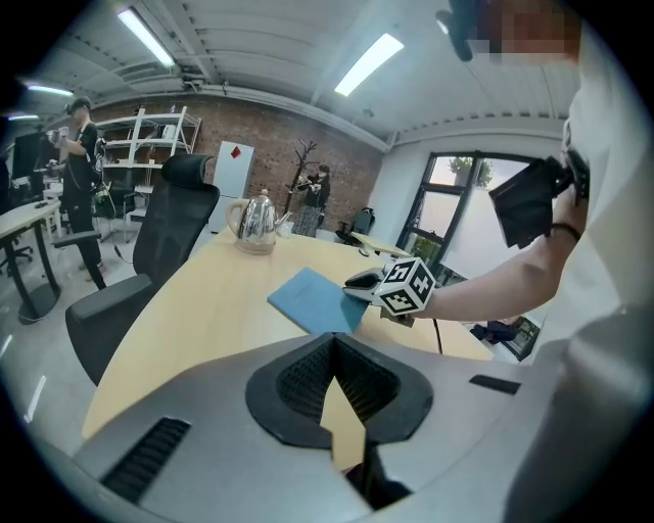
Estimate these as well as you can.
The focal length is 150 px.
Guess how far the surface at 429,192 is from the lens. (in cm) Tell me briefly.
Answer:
It's about 237 centimetres away.
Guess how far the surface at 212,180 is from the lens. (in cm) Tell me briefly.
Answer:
It's about 239 centimetres away.
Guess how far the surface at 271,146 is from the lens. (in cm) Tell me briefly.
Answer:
It's about 248 centimetres away.
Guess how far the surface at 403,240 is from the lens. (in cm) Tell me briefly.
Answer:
It's about 274 centimetres away.
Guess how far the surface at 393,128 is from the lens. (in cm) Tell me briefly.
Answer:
It's about 250 centimetres away.
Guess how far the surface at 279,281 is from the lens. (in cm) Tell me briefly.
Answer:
It's about 45 centimetres away.
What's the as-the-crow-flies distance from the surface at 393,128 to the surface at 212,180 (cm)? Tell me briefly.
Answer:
Best guess: 383 centimetres.
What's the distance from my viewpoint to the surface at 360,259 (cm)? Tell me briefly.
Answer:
It's about 88 centimetres away.
